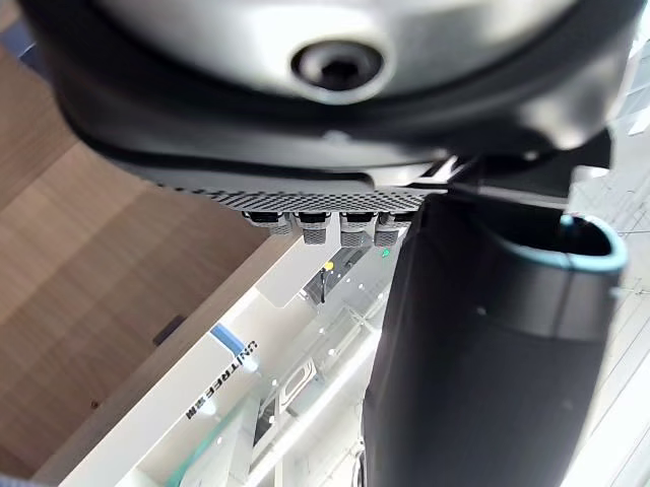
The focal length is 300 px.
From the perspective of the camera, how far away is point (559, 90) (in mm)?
42

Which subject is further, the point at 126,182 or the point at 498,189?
the point at 126,182

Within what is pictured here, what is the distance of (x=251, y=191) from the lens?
2.57 inches

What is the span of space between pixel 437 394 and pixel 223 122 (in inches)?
2.49

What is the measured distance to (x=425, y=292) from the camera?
0.062 m

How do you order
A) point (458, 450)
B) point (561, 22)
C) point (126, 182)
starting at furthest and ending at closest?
point (126, 182) > point (458, 450) > point (561, 22)

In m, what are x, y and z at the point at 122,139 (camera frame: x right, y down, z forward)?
(-0.035, -0.019, 0.049)

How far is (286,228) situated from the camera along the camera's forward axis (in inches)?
5.55

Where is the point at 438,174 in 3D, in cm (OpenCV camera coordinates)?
(1.9, -1.6, 5.8)

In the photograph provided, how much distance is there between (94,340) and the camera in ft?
1.060

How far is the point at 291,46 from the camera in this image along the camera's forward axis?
3.9 centimetres

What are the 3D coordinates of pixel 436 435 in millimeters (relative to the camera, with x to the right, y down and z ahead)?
(20, 36, 62)

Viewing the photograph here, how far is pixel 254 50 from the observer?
40mm

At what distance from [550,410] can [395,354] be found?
3.0cm

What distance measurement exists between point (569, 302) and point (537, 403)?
0.019 metres

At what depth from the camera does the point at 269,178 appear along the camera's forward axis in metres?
0.058

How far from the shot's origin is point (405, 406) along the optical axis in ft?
0.218

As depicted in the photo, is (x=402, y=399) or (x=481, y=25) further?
(x=402, y=399)

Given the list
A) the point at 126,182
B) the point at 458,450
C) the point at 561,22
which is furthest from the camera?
the point at 126,182

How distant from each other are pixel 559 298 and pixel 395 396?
0.039 metres

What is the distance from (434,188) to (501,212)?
0.018 meters

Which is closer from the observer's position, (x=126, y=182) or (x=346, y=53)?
(x=346, y=53)
